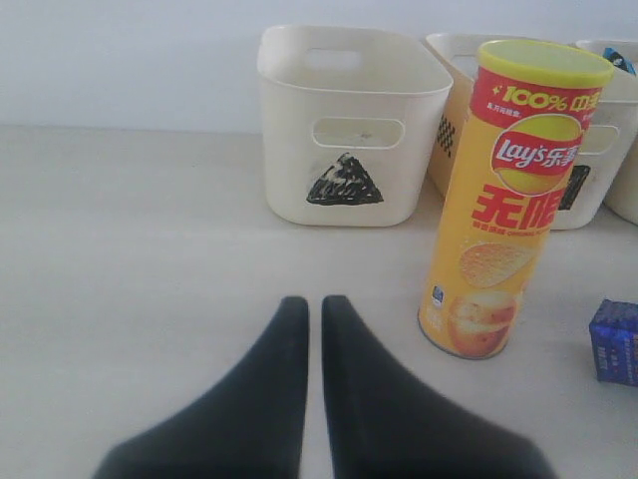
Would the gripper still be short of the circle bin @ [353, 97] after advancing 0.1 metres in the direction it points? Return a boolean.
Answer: True
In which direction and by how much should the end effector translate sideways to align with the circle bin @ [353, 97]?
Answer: Right by 0.027 metres
